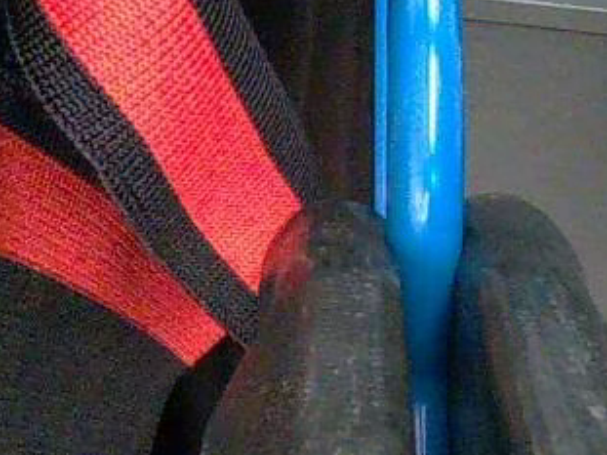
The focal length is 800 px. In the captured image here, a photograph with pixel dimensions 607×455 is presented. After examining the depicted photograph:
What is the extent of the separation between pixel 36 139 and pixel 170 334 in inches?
1.64

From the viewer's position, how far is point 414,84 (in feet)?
0.29

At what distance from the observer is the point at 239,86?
0.308 feet

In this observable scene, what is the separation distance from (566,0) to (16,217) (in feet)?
1.23

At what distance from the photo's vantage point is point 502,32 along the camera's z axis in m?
0.42

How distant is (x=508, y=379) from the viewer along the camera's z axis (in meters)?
0.06

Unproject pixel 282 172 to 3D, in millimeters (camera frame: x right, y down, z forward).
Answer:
(-3, -7, 103)

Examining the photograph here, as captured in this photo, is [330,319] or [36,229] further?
[36,229]

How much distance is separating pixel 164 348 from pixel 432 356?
0.05m

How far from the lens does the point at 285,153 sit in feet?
0.34

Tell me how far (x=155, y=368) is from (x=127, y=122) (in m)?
0.05

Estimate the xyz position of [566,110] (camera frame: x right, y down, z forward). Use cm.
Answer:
(15.9, -7.0, 46.5)

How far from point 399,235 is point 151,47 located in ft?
0.11

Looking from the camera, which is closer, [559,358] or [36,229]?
[559,358]

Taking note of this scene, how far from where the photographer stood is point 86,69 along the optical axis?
8.1 cm

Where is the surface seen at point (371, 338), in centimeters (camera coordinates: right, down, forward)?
(0.6, 0.9, 6.4)

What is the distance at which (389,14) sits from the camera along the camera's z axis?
0.09 meters

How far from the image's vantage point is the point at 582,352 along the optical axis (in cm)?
6.3

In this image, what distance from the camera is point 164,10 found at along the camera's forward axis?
8.2 centimetres

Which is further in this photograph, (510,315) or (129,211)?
(129,211)
